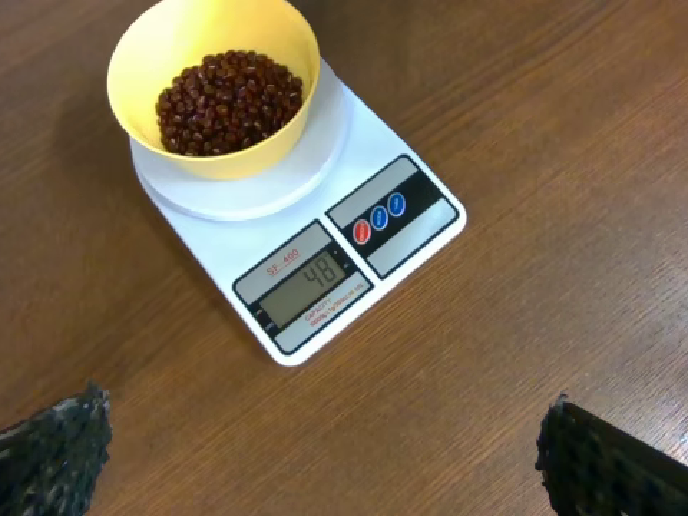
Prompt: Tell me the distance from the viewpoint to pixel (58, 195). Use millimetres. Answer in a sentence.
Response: The camera sees pixel (58, 195) at a depth of 329 millimetres.

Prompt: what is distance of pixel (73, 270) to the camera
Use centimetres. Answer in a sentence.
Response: Pixel (73, 270) has a depth from the camera of 31 centimetres.

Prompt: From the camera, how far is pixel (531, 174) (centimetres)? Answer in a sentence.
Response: From the lens, pixel (531, 174) is about 33 centimetres away.

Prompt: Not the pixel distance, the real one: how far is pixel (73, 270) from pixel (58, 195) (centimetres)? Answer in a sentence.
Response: The Euclidean distance from pixel (73, 270) to pixel (58, 195) measures 6 centimetres.

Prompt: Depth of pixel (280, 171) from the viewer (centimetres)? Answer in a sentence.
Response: From where the picture was taken, pixel (280, 171) is about 29 centimetres away.

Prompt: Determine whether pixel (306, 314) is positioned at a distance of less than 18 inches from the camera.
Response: yes

